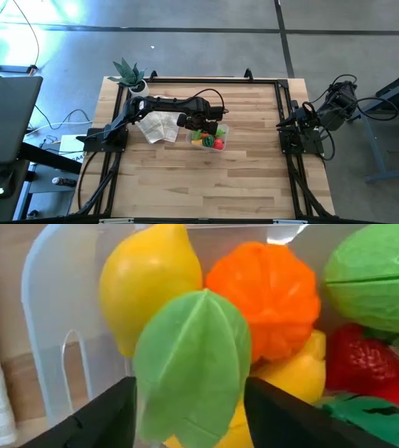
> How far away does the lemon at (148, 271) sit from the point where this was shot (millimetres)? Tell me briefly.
Approximately 116 mm.
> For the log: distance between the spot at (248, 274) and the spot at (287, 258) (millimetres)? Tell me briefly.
Roughly 17 mm.
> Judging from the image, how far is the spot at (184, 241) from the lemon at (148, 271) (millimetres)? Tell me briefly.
Around 20 mm.
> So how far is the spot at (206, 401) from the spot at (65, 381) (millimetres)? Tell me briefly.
roughly 110 mm
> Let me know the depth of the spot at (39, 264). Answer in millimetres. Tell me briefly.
151 mm or so.
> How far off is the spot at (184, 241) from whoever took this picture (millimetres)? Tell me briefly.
Its depth is about 123 mm.
